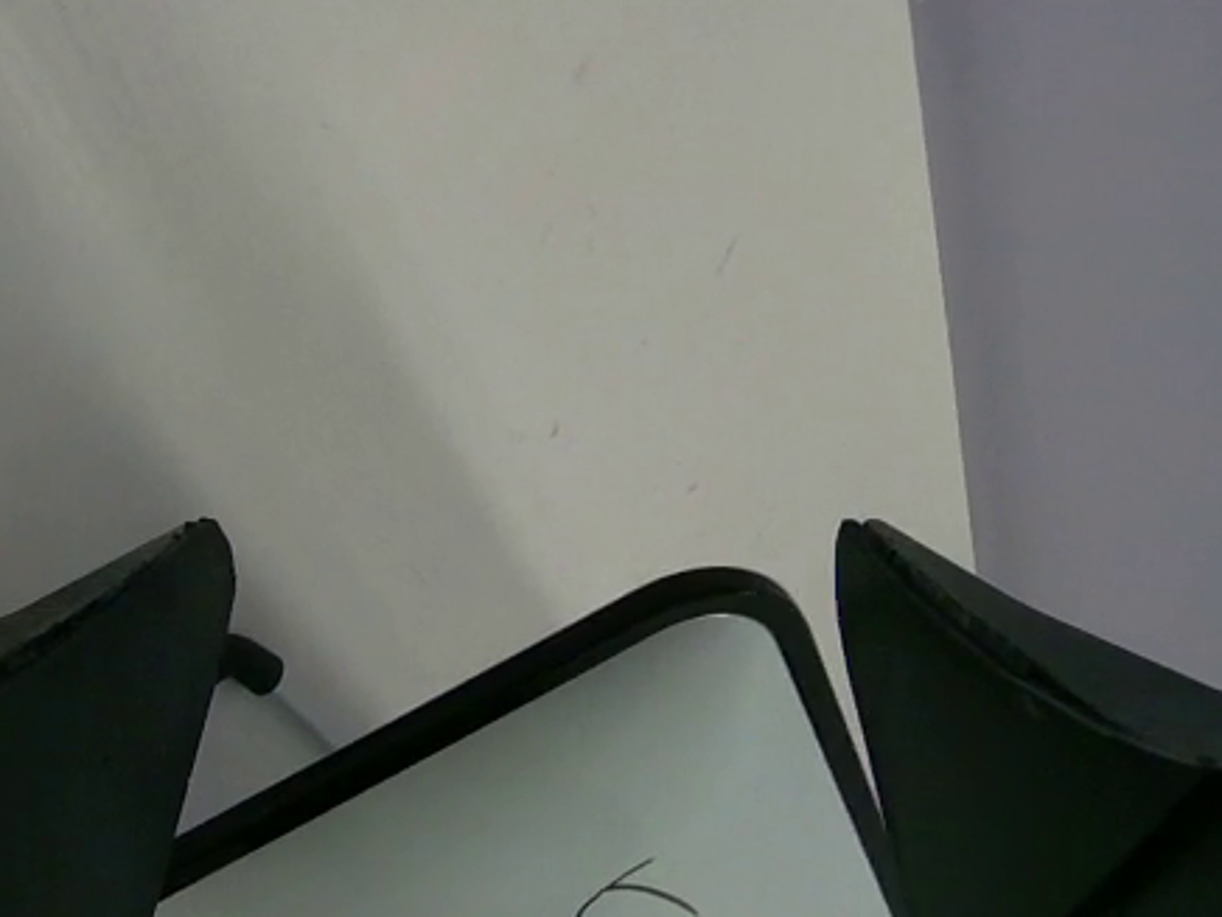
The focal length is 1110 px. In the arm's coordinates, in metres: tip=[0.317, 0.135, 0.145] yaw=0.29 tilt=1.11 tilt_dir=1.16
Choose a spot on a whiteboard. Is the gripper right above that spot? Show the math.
Whiteboard: pixel (612, 887)
Where the gripper would land: (63, 450)
Error right in the picture ≈ 0.036 m
Error up in the picture ≈ -0.070 m
Picture right, in the arm's axes = (cos(yaw), sin(yaw)) = (cos(0.29), sin(0.29)) = (0.958, 0.286)
Picture up, in the arm's axes = (-sin(yaw), cos(yaw)) = (-0.286, 0.958)
Move = error right × picture right + error up × picture up = 0.036 × (0.958, 0.286) + (-0.070) × (-0.286, 0.958) = (0.055, -0.057) m
Goal = tip + move = (0.317, 0.135) + (0.055, -0.057) = (0.372, 0.078) m
Distance to move = √(0.055² + (-0.057)²) = 0.079 m
Lined up (within 0.02 m)? 0.079 ≥ 0.02, so no
